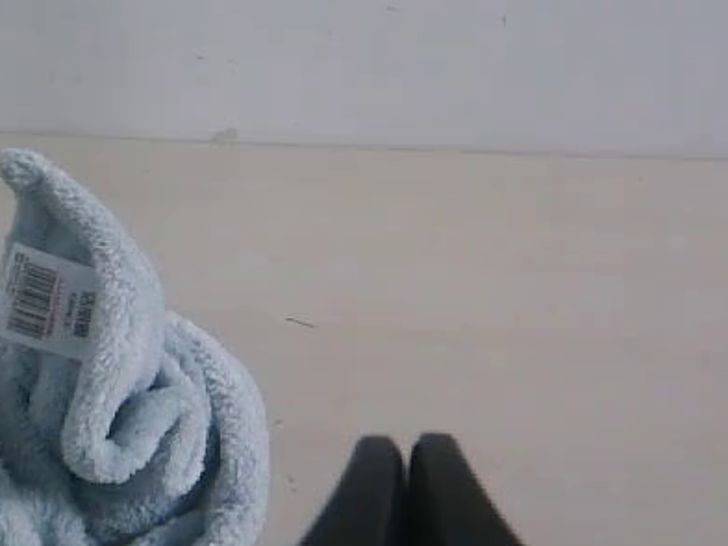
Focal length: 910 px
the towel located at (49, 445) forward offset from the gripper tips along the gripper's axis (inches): 5.3
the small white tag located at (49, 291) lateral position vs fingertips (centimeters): 9.5 to the left
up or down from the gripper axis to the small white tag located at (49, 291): down
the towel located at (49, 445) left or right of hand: left
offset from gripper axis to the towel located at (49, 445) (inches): 4.2 to the left and 2.9 down
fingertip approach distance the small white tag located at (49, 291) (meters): 0.125
